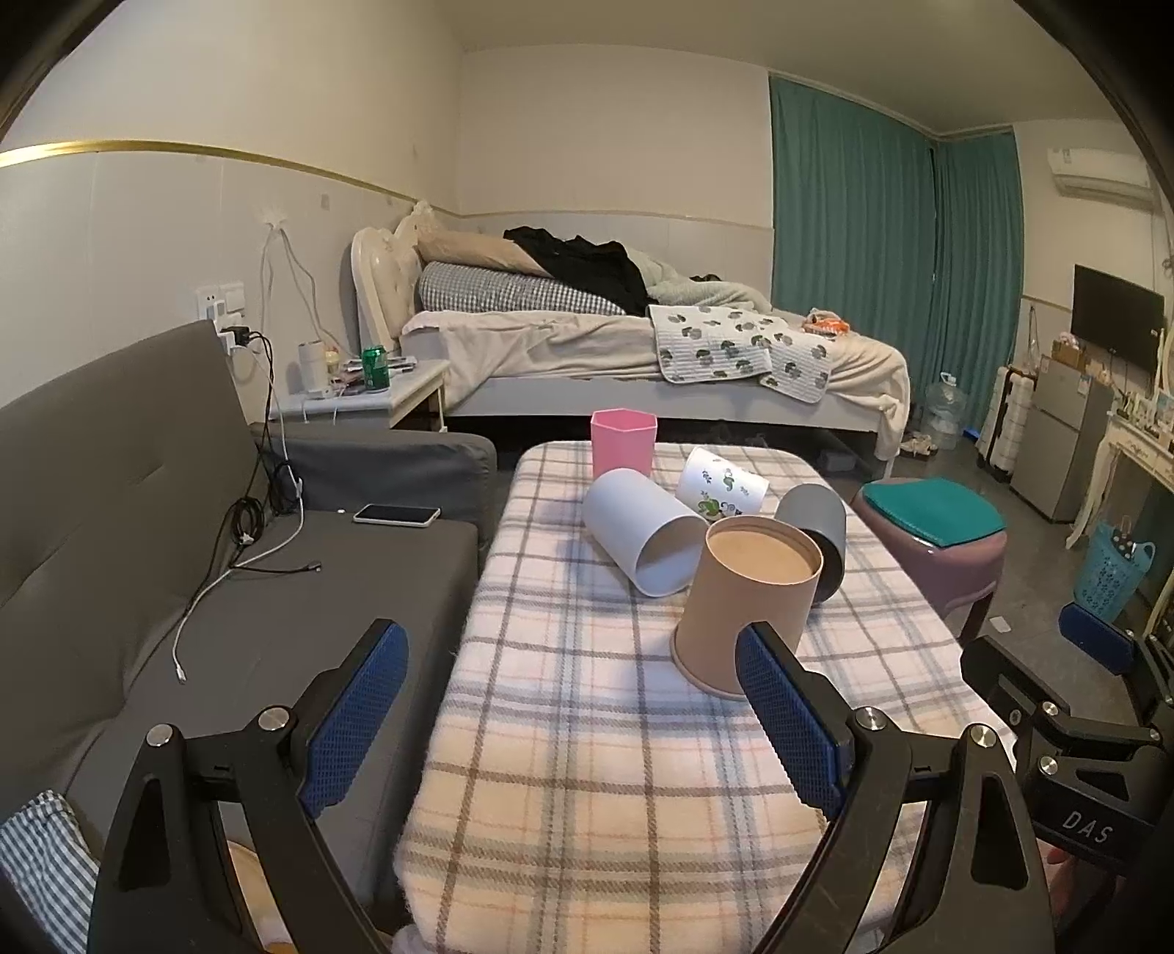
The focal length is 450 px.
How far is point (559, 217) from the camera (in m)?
2.494
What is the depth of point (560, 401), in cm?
152.4
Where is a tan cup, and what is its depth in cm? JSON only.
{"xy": [745, 605], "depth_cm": 22.5}
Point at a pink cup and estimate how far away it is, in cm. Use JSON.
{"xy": [621, 442], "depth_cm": 40.9}
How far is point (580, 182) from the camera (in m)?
2.377
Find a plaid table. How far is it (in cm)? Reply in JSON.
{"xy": [587, 733], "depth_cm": 23.3}
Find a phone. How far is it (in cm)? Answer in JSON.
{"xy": [397, 516], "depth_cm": 82.1}
